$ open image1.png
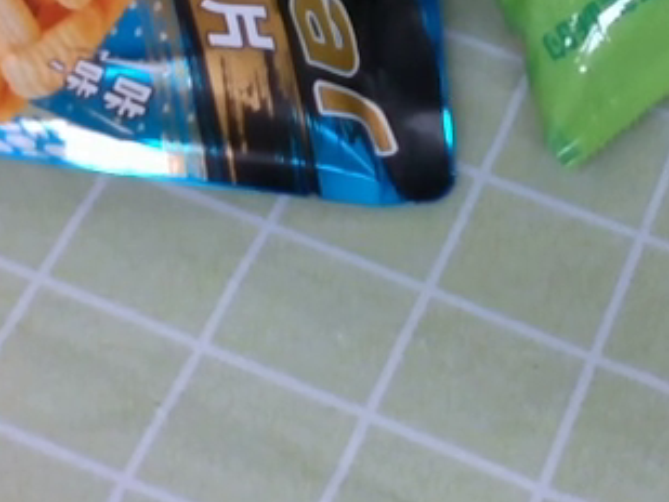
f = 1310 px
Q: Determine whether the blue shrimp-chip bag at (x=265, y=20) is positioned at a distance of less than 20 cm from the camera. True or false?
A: False
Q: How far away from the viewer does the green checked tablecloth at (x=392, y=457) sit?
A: 33.6 cm or so.
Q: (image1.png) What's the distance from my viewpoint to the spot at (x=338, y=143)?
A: It's about 37.0 cm away.
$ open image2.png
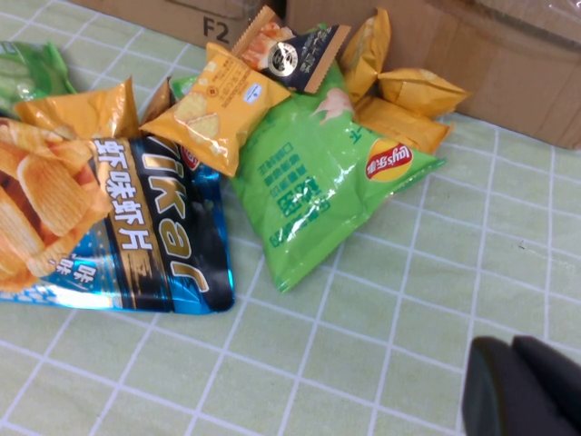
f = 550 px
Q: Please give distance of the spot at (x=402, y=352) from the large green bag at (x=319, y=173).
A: About 12.6 cm.
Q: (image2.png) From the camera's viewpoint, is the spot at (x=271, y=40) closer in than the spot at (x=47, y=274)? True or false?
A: False
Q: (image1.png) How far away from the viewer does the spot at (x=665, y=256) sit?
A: Around 36.0 cm.
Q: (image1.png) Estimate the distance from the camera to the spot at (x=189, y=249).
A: It's roughly 36.5 cm from the lens.
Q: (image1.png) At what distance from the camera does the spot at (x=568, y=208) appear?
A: I'd say 36.8 cm.
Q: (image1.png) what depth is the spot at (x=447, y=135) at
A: Roughly 37.2 cm.
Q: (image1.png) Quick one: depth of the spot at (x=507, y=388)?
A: That's 34.3 cm.
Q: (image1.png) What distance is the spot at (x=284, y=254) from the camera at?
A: It's roughly 36.3 cm from the lens.
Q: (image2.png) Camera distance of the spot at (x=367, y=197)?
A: Estimated at 36.9 cm.
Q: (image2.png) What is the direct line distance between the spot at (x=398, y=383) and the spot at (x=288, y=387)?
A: About 6.8 cm.
